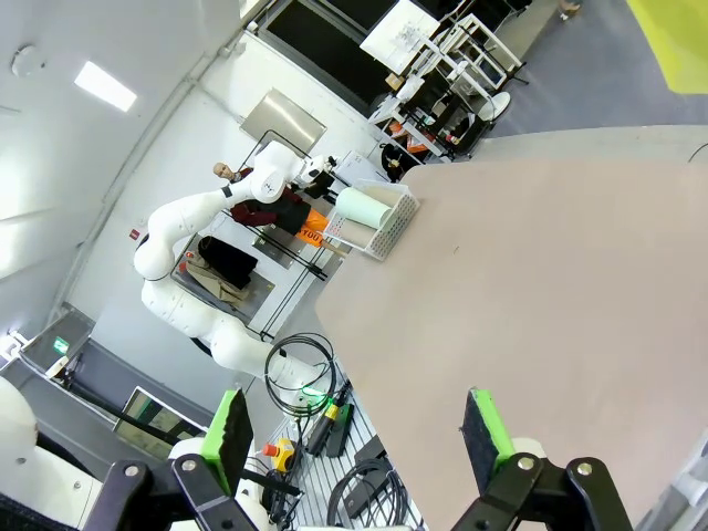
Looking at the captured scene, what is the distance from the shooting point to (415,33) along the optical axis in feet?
9.493

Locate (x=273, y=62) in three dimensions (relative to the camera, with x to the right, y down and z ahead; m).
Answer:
(-0.917, -2.464, 4.023)

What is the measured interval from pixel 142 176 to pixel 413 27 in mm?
3206

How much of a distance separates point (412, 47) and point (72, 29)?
2.553 m

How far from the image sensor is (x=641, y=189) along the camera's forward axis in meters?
0.455

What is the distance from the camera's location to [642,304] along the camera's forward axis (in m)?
0.379

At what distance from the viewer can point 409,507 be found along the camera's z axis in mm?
685

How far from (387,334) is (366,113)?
13.560 feet

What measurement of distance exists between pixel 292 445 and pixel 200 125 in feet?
12.880

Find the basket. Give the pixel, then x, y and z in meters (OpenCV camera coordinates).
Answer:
(395, 229), at (0.108, -0.139, 1.072)

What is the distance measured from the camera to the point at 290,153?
3.702ft

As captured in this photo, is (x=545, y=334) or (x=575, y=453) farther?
(x=545, y=334)

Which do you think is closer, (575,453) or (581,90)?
(575,453)

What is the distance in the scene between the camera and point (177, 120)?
392.7cm

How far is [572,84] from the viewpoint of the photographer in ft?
7.489

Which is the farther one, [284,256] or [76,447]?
[284,256]

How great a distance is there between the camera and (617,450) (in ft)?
1.033

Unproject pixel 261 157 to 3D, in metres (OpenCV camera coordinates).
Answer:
(-0.276, -0.365, 1.132)
